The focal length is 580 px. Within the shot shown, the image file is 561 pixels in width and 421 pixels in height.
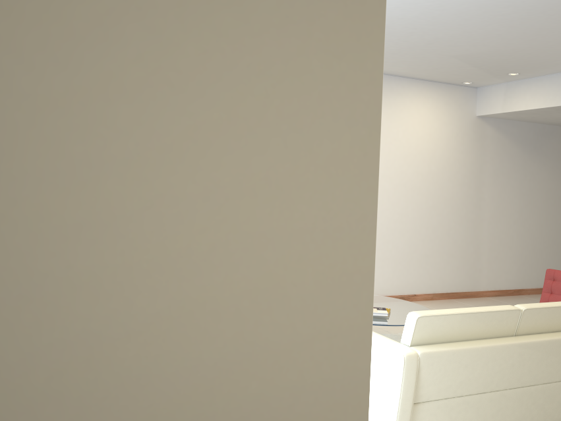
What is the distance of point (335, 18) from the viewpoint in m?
1.03

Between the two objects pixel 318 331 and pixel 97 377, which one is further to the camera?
pixel 318 331

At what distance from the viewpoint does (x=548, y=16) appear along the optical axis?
512cm

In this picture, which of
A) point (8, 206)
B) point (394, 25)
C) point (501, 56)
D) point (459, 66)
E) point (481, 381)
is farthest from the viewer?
point (459, 66)

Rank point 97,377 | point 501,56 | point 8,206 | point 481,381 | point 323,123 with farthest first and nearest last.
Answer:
point 501,56, point 481,381, point 323,123, point 97,377, point 8,206

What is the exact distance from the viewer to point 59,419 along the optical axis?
0.87 m

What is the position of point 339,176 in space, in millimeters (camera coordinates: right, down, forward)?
(107, -61, 1051)

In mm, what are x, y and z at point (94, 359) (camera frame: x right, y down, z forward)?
(-277, 222, 887)

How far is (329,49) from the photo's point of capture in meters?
1.03

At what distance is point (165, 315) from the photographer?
0.93 metres

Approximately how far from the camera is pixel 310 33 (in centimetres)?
101

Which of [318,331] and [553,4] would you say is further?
[553,4]

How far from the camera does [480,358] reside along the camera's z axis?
3.29m

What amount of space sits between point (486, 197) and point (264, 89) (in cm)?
859

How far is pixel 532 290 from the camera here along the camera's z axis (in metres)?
9.45

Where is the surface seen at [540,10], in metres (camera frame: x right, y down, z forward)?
(2.26, -1.74, 4.97)

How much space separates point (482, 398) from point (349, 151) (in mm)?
2800

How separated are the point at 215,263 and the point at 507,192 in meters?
8.95

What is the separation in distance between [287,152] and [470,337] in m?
2.71

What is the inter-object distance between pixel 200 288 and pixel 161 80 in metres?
0.34

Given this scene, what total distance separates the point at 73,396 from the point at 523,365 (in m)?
3.17

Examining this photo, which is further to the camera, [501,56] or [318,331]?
[501,56]

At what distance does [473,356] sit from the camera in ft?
10.7
